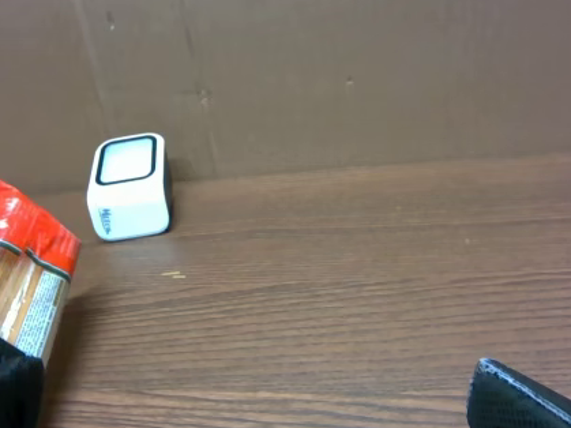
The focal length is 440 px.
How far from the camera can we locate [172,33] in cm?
55.7

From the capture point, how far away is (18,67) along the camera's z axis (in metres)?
0.591

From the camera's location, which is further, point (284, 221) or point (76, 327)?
point (284, 221)

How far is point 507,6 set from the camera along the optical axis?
52.1 centimetres

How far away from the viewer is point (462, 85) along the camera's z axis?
1.850 ft

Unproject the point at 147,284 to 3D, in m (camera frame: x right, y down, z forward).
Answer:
(-0.136, 0.069, 0.427)

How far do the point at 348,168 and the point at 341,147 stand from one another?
30mm

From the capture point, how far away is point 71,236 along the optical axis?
374 mm

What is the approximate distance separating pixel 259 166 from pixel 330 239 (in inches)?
8.25

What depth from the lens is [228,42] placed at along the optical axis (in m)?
0.559

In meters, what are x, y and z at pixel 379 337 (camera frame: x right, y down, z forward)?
(0.070, 0.093, 0.336)

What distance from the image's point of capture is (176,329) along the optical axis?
0.366 metres

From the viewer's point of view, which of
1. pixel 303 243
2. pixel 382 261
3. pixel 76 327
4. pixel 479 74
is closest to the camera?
pixel 76 327

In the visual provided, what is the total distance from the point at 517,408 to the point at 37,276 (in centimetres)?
34.0

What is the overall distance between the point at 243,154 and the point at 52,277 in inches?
13.52

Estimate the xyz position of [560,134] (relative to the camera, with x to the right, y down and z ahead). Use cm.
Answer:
(34.6, -10.0, 58.3)

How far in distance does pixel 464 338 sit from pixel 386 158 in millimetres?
332

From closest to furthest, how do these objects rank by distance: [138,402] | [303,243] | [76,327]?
1. [138,402]
2. [76,327]
3. [303,243]

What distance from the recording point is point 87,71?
58.7cm

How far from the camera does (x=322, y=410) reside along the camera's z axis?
284 millimetres

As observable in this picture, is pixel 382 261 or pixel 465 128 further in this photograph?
pixel 465 128

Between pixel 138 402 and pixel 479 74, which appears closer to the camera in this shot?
pixel 138 402
